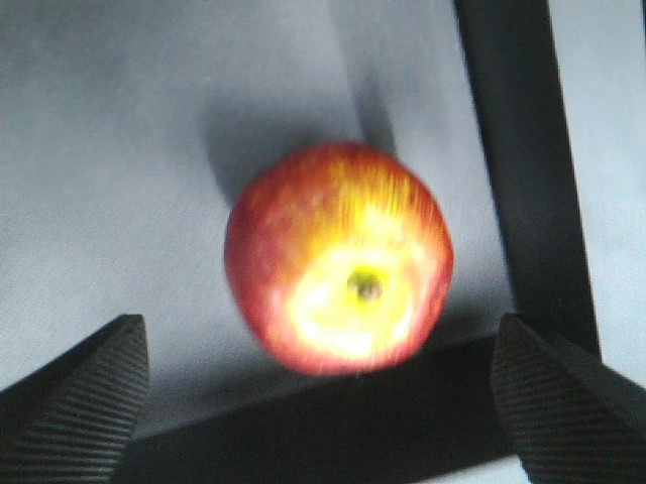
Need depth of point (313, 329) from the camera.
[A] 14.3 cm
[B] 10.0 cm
[A]
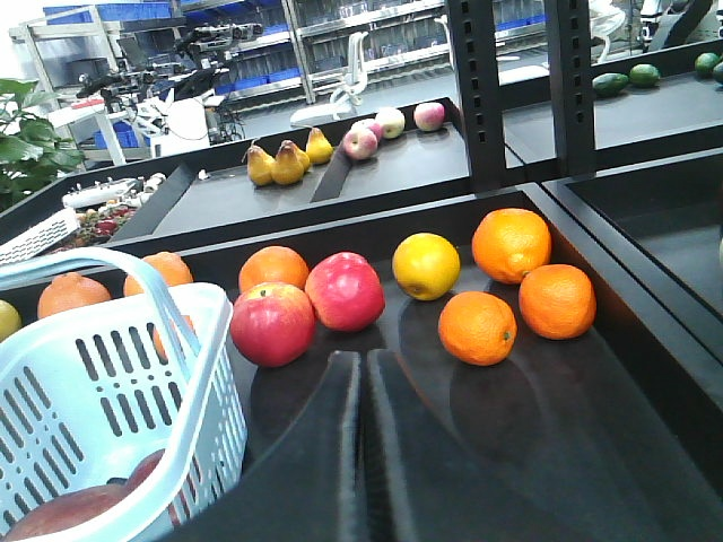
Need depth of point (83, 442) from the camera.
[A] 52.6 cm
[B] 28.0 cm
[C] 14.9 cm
[A]
